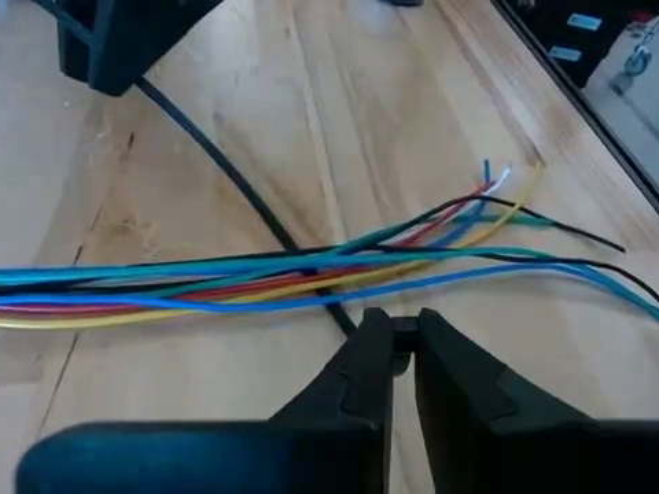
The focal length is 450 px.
How far is the point at (317, 140) located from the ziptie @ (335, 308)? Reply in plain English.

About 0.093m.

Please tell me whether the ziptie @ (335, 308) or the point at (407, 95) is farther from the camera. Reply in plain English.

I'd go with the point at (407, 95).

How far from the camera would you say the point at (339, 314) is? Reply in plain English.

The camera is 0.179m from the point at (339, 314).

